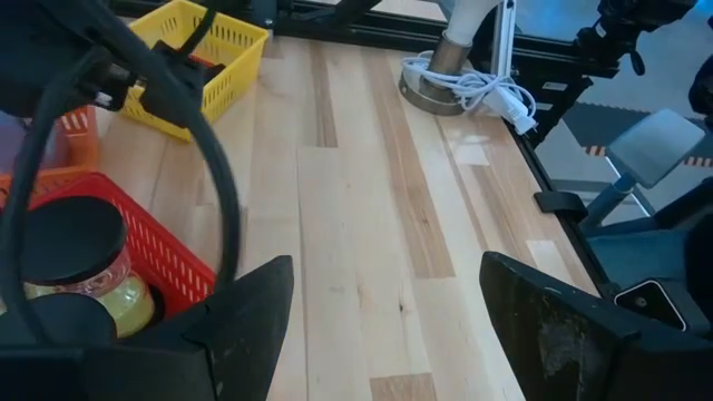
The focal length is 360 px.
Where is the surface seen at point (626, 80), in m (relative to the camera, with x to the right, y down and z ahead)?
(1.984, -0.913, 2.643)

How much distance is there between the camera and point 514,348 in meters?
0.088

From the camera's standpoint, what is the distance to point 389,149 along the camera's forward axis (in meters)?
0.396

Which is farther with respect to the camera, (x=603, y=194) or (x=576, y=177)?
(x=576, y=177)

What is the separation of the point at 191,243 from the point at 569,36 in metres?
0.715

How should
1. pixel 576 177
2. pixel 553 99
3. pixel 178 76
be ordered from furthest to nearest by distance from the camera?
1. pixel 576 177
2. pixel 553 99
3. pixel 178 76

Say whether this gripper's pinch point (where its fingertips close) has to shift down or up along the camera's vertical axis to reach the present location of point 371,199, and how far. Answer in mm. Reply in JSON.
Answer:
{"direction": "up", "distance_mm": 23}

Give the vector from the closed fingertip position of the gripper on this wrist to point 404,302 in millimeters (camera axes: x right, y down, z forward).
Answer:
(27, 60, 180)

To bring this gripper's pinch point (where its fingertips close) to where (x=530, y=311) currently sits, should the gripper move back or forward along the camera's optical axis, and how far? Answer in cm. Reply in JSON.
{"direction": "back", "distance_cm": 2.9}

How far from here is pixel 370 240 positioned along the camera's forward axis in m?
0.320

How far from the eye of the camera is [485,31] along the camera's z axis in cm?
50.5

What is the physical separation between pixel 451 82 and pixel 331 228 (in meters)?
0.249

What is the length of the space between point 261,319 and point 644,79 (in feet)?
11.711

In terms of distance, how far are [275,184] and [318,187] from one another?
39 millimetres

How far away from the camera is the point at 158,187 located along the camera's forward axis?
0.308 meters

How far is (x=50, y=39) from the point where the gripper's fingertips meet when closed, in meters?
0.162

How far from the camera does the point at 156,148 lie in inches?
13.08

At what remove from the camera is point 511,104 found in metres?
0.451

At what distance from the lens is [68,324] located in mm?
142

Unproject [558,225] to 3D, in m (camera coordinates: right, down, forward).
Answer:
(0.211, 0.023, 0.379)

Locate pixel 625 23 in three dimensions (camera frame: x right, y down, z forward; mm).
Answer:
(412, -278, 551)

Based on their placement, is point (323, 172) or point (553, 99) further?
point (553, 99)

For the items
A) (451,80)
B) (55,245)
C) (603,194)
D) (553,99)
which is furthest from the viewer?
(603,194)

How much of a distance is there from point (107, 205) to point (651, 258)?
32.94 inches

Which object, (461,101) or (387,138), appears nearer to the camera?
(387,138)

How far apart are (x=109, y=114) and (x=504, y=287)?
0.394m

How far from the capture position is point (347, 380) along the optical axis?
246 millimetres
